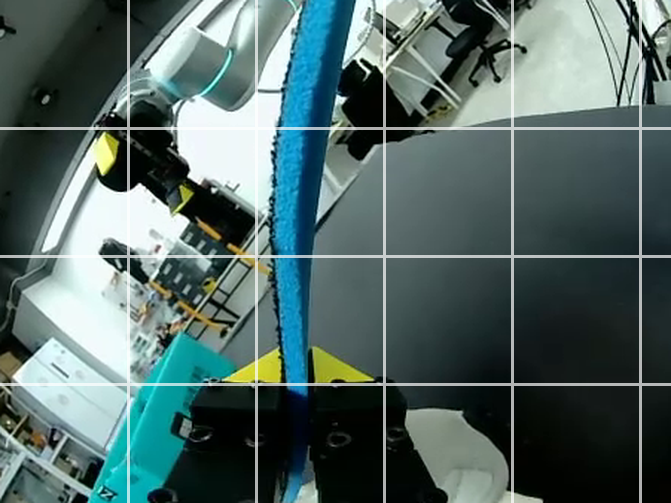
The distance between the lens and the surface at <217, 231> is 2.33 m.
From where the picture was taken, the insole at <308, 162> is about 0.06 m away.
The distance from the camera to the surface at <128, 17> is 1.92 m.
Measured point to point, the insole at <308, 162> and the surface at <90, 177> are 3.73 m apart.
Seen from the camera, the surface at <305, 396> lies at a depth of 0.09 m.
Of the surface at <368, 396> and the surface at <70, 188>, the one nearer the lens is the surface at <368, 396>.
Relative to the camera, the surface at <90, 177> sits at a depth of 2.58 m.
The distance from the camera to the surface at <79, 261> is 2.75 m.
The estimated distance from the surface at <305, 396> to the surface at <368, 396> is 0.02 m.
